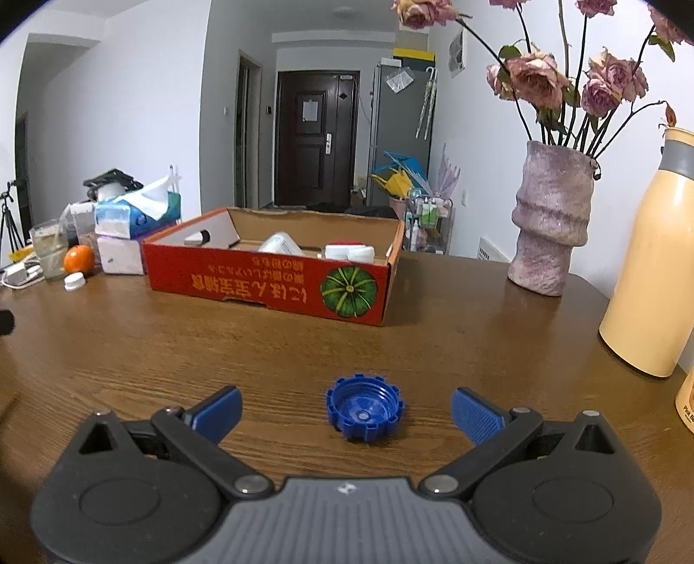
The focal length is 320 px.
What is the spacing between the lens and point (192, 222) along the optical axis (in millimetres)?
464

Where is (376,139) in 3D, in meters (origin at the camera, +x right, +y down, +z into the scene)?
(0.255, -1.587, 2.640)

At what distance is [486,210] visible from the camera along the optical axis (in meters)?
1.38

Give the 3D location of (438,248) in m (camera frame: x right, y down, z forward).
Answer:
(0.589, -0.424, 2.036)

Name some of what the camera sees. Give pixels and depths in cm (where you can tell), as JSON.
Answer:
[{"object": "wooden counter", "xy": [260, 347], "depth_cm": 30.4}, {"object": "cream flask", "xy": [651, 260]}, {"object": "blue bottle cap", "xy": [365, 408], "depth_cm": 22.7}, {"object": "pink vase", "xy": [548, 221], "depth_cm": 40.4}, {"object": "red cardboard box", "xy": [269, 282], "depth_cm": 34.9}]

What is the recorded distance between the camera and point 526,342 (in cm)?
33.5

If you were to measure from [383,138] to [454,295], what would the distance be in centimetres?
270.6

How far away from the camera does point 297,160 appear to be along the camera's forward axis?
434.5cm

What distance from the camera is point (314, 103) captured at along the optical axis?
12.886 ft

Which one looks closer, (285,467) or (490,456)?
(490,456)

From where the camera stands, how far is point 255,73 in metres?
3.14

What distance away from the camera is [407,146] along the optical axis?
104.87 inches

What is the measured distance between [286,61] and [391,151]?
8.688 ft

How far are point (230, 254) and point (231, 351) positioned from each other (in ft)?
0.37

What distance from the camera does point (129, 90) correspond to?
6.286 ft

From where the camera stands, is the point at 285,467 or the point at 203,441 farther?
the point at 285,467

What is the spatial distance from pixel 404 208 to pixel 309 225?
1899 millimetres

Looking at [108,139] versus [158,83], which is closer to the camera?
[158,83]
